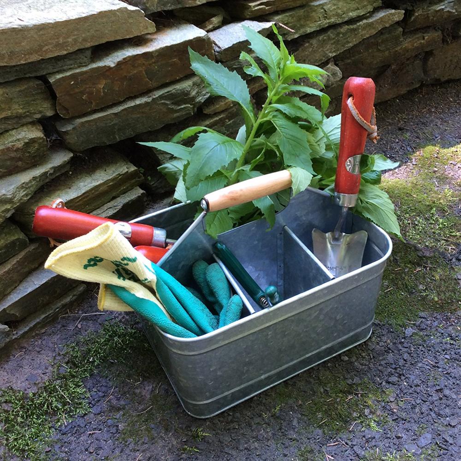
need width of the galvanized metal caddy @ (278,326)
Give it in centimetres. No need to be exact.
I'd estimate 27 cm.

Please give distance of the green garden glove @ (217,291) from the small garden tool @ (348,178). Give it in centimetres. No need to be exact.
Best guess: 18 cm.

